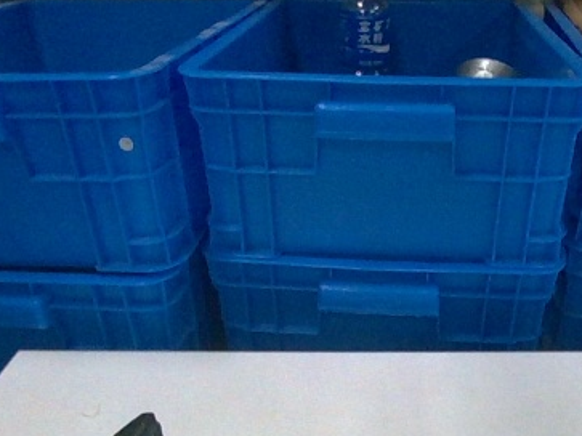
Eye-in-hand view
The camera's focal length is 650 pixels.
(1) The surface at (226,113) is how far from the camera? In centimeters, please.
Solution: ~50.4 cm
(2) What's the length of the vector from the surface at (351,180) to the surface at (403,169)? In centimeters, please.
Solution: ~4.1 cm
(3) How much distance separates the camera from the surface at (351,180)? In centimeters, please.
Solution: ~51.4 cm
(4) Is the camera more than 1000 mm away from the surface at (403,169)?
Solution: No
